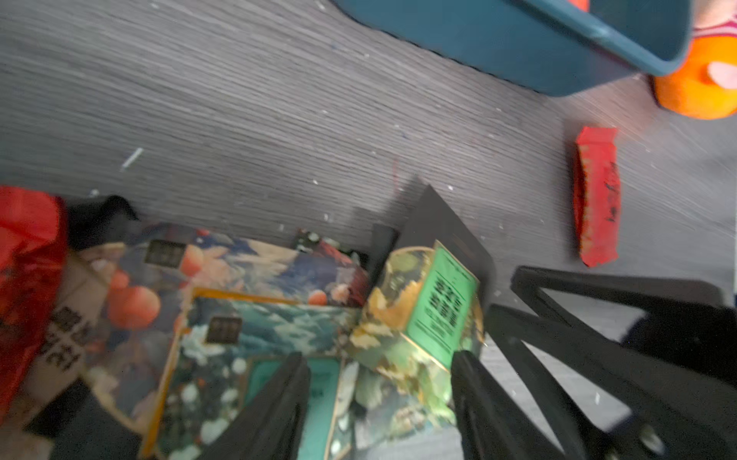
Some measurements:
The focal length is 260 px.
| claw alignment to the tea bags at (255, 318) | Left 4 centimetres; up 2 centimetres. |
